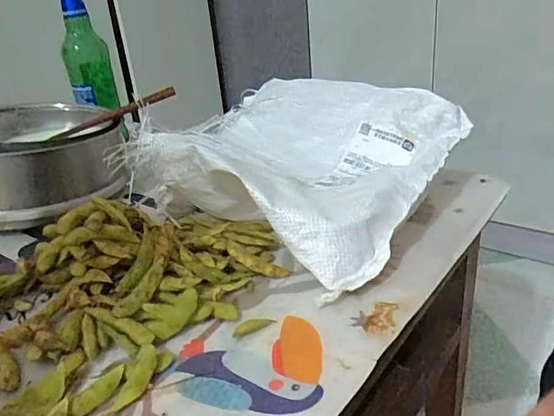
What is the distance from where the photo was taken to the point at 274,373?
0.308m

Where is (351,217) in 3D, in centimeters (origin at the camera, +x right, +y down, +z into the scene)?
(6.1, 0.8, 39.3)

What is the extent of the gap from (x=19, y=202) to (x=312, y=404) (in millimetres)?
410

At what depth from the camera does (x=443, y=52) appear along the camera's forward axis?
823mm

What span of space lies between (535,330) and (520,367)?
12.9 centimetres

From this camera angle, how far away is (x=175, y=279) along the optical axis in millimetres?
372

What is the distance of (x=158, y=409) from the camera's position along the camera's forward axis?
291 mm

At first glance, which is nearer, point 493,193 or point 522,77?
point 493,193

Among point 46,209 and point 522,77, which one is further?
point 522,77

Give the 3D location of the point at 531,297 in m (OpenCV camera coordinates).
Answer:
(0.612, 0.216, 1.158)

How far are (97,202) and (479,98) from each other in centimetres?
82.9

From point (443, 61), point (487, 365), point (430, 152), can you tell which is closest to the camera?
point (430, 152)

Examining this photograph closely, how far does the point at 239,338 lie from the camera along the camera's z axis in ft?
1.114

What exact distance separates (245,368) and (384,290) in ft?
0.428

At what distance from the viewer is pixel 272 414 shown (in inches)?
11.03

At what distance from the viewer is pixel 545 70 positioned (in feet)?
2.907

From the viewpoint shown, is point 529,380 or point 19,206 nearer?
point 19,206

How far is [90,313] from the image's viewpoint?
0.351m

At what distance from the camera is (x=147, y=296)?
36.3 centimetres

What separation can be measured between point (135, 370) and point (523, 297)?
1.100m

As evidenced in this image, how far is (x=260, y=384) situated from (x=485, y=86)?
0.834m

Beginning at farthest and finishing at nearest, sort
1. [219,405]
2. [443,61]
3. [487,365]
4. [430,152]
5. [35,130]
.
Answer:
[487,365] → [443,61] → [35,130] → [430,152] → [219,405]

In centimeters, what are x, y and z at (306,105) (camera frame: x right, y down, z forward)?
(3.8, -12.9, 61.0)
